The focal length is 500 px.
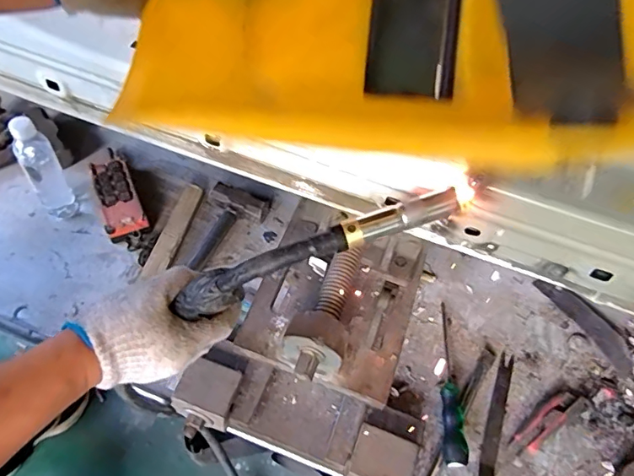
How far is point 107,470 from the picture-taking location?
1124mm

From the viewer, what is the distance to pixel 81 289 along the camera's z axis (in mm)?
803

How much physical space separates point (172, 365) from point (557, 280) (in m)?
0.362

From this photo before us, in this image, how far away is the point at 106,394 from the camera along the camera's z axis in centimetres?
117.8

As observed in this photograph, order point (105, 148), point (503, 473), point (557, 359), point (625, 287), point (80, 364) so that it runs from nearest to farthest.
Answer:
1. point (80, 364)
2. point (625, 287)
3. point (503, 473)
4. point (557, 359)
5. point (105, 148)

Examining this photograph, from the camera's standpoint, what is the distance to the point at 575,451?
74.7 cm

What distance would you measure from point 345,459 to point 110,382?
0.373 metres

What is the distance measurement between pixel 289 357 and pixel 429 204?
0.734 feet

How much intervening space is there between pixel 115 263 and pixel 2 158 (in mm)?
327

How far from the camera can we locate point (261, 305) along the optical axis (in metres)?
0.556

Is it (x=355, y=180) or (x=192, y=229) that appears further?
(x=192, y=229)

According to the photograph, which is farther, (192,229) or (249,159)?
(192,229)

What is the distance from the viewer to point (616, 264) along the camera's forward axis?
1.403ft

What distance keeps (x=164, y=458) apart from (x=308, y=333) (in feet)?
2.898

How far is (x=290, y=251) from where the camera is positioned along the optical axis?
39.8 centimetres

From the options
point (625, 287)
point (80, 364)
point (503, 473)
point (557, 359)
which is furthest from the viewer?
point (557, 359)

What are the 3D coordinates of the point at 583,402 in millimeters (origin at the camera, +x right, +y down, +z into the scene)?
(396, 245, 770)

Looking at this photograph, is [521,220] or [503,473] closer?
[521,220]

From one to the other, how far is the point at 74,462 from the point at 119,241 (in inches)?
24.09

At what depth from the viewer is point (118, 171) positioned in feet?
2.948

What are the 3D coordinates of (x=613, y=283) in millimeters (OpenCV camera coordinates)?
(255, 39, 449)

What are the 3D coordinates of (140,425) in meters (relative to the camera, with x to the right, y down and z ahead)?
(-0.427, 0.453, 1.189)

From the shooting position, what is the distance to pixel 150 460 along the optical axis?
1.151 m
